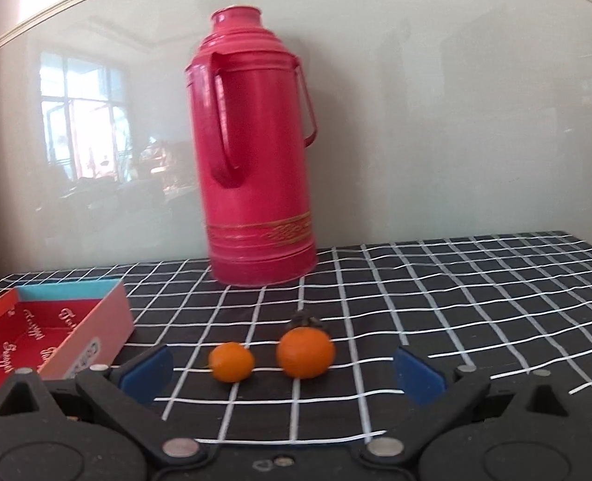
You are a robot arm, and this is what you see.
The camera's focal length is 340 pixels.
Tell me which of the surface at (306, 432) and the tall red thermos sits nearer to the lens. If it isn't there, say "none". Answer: surface at (306, 432)
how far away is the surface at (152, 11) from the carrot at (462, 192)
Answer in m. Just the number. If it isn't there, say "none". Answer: none
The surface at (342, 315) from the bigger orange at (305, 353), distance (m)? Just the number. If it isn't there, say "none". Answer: 0.104
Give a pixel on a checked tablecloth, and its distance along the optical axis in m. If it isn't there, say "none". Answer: (479, 304), 0.311 metres
